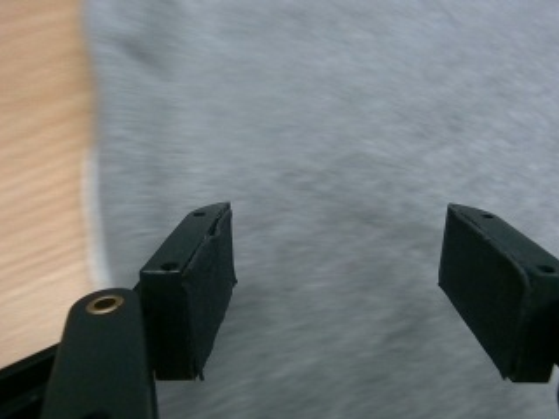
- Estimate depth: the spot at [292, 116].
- 154 mm
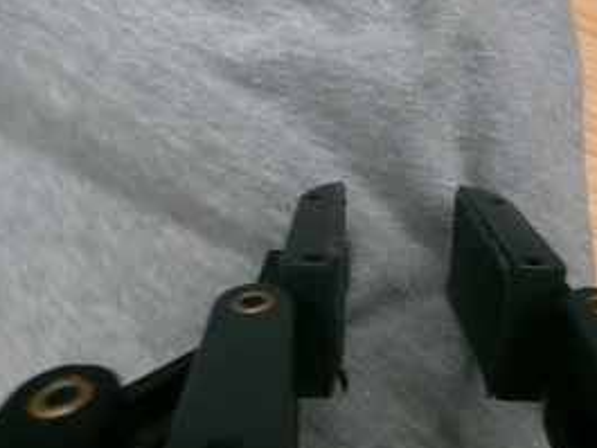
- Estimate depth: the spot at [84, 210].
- 108 mm
